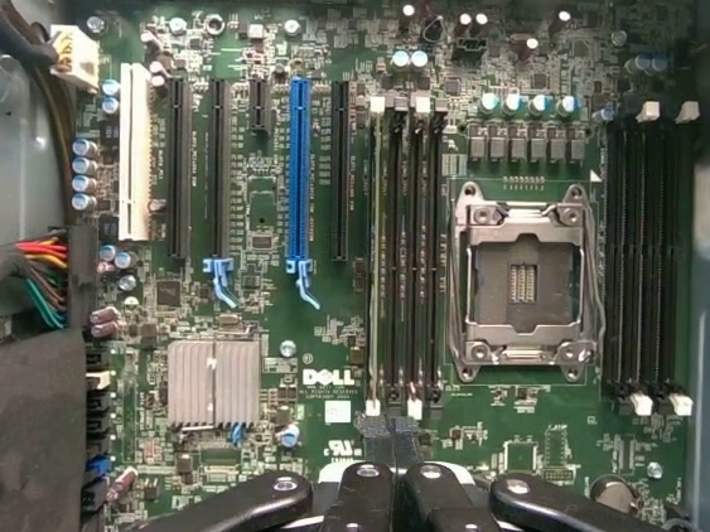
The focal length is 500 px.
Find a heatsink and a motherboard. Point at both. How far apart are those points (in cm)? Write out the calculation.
Heatsink: at (212, 372), depth ≈ 24.8 cm
Motherboard: at (363, 218), depth ≈ 25.7 cm
Difference in the image plane ≈ 10.9 cm
Depth difference = 25.7 − 24.8 = 0.9 cm
Straight-line distance = √(difference in the image plane² + depth difference²) = √(10.9² + 0.9²) = 10.9 cm
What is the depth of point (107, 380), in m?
0.253
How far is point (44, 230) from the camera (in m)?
0.239
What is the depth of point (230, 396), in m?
0.249
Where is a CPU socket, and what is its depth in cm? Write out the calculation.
Pixel: (518, 269)
Edge pixels: (522, 202), (522, 366)
Size in the image = 366 − 202 = 164 px
Actual size ≈ 8.4 cm
Distance = focal length × actual size / size in the image = 500 × 8.4 / 164 = 25.6 cm
